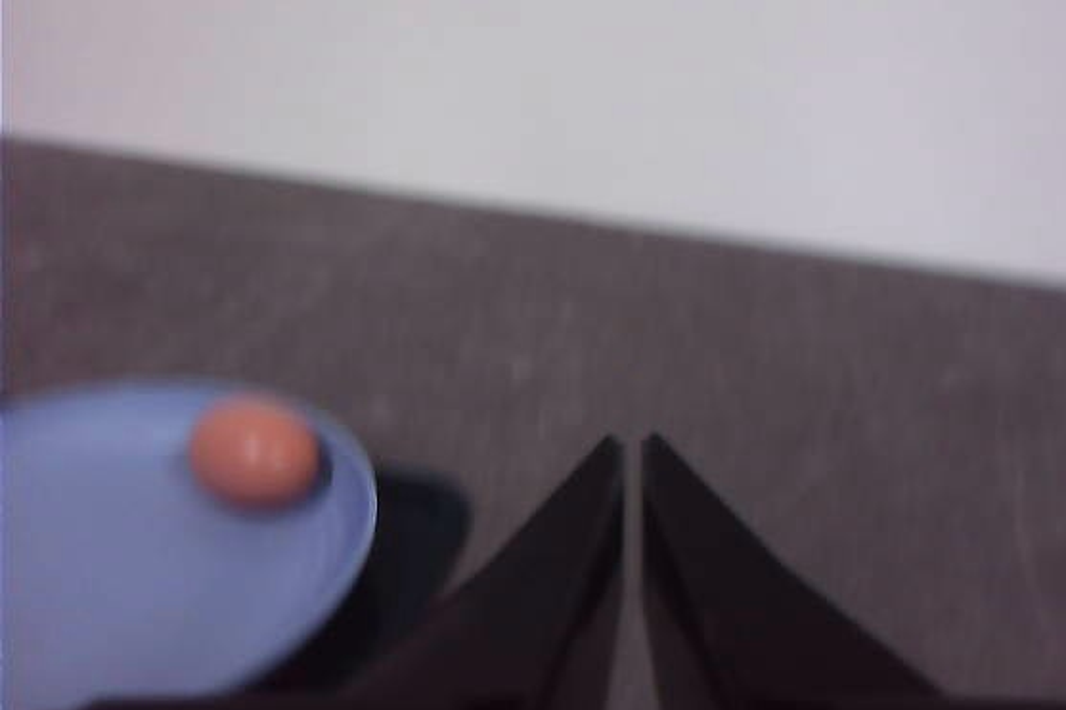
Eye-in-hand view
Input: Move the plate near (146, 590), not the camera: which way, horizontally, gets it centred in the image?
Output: right
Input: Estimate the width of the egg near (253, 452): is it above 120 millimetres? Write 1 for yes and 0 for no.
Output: 0
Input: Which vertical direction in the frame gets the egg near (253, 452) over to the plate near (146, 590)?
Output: down
